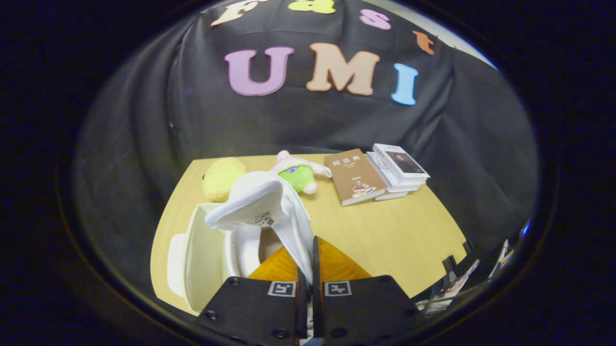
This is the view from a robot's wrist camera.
Q: Which sits in front relative to the camera, pixel (395,221) or pixel (306,73)?
A: The nearer one is pixel (395,221).
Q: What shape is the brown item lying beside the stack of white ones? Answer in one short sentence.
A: It is rectangular.
Q: Is pixel (292,115) set back farther from the camera than pixel (193,230)?
A: Yes.
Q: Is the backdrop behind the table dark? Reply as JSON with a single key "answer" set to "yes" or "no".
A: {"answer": "yes"}
Q: Need the farther of pixel (357,255) and the spot at pixel (202,250) from the camera.
A: Pixel (357,255) is more distant.
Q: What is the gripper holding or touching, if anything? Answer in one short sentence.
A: The gripper appears to be holding a piece of white cloth with some dark print on it.
